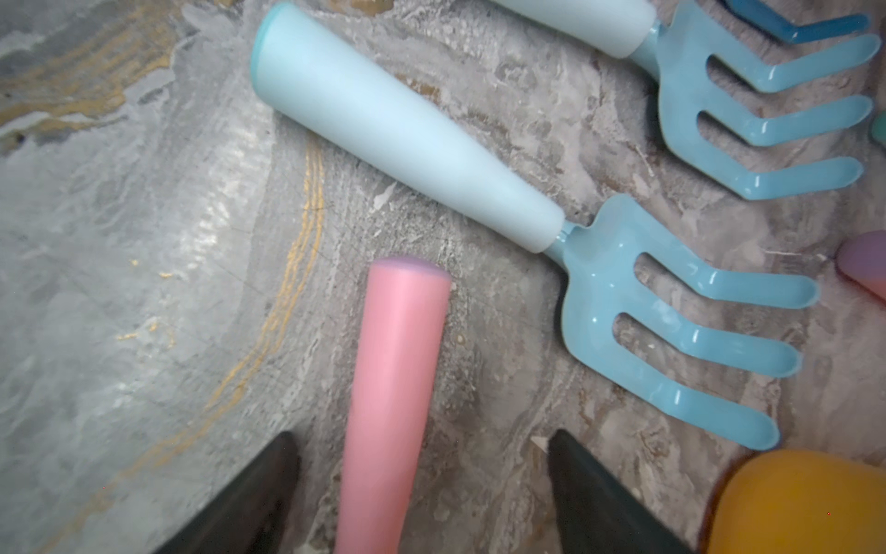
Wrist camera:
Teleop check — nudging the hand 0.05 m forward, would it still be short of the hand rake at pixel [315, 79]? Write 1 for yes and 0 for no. 0
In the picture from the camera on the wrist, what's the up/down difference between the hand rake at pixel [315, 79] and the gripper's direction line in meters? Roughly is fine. That's 0.09 m up, gripper frame.
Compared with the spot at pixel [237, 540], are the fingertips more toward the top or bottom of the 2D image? The fingertips are closer to the top edge than the spot at pixel [237, 540].
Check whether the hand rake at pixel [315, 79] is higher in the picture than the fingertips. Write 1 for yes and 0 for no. 1.
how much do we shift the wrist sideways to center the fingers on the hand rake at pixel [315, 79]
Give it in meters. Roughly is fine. Something like 0.03 m to the left.
